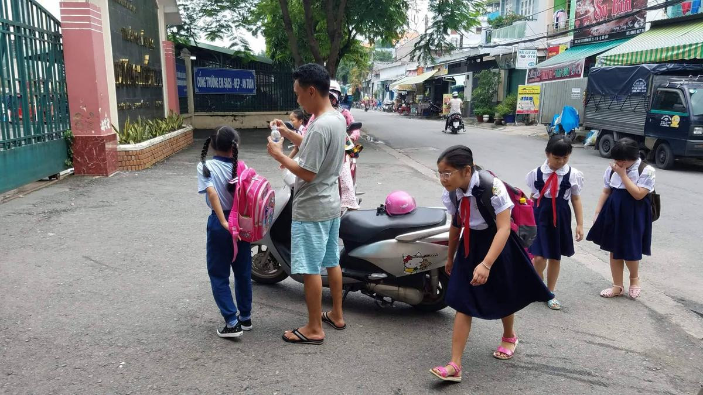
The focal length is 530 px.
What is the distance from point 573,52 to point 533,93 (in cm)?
226

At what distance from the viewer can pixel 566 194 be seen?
12.8 feet

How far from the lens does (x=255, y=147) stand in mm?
14039

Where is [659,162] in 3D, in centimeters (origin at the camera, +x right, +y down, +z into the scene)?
(679, -77, 1177)

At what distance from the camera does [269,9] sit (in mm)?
16578

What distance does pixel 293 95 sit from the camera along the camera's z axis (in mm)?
20172

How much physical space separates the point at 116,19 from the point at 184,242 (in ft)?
20.2

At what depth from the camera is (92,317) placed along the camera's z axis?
355cm

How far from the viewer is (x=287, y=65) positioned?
20.0 m

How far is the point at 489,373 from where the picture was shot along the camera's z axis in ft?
9.84

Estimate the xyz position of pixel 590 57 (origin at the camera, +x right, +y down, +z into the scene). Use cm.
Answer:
(912, -537, 2044)

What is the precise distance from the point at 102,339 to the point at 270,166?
25.4 ft

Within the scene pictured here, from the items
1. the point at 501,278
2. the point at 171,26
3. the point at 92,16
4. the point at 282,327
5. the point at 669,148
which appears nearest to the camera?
the point at 501,278

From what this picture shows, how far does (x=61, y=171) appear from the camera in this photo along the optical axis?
819 centimetres

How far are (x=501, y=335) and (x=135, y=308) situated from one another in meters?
2.50

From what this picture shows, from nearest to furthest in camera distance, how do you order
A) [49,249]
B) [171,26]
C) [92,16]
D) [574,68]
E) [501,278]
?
[501,278] < [49,249] < [92,16] < [171,26] < [574,68]

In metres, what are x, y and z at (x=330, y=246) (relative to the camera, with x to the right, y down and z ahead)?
(-0.13, 0.30, 3.29)

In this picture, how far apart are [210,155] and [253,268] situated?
6.97m

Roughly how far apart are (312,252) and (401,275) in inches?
28.5

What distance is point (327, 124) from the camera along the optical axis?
295 cm

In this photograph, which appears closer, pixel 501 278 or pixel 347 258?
pixel 501 278

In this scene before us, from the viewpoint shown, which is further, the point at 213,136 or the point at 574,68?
the point at 574,68

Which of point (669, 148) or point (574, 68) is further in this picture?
point (574, 68)
